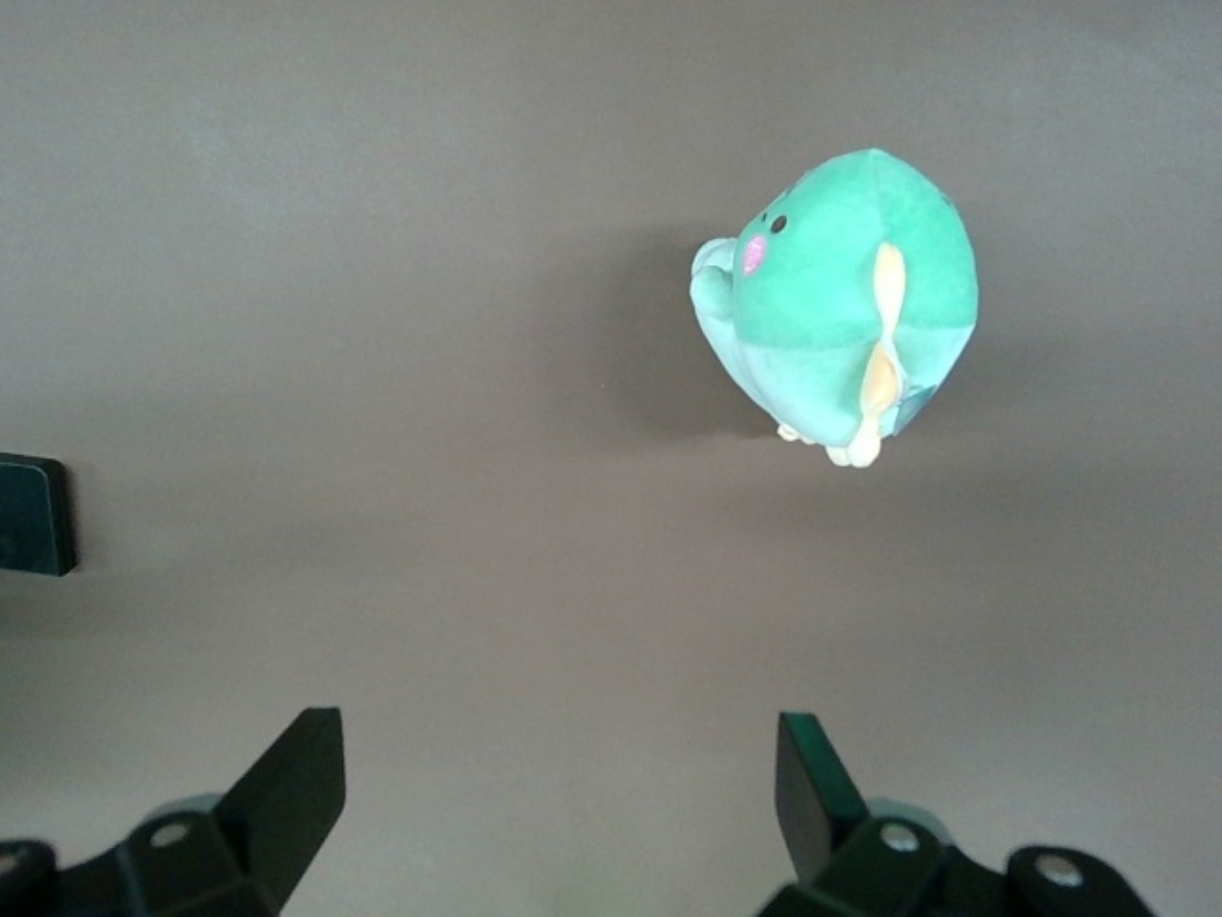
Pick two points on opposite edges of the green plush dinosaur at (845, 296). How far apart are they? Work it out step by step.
True size ≈ 10.7 cm
Edges: (777, 198), (922, 407)
Size in pixels = √((922 − 777)² + (407 − 198)²) = 254 px
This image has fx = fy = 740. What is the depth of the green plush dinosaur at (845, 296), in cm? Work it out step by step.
Depth = focal length × true size ÷ size in pixels = 740 × 10.7 ÷ 254 = 31.2 cm
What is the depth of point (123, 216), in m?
0.464
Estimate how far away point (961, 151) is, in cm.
43.7
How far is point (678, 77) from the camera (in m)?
0.431
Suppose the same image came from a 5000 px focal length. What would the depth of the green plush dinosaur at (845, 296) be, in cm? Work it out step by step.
Depth = focal length × true size ÷ size in pixels = 5000 × 10.7 ÷ 254 = 210.6 cm
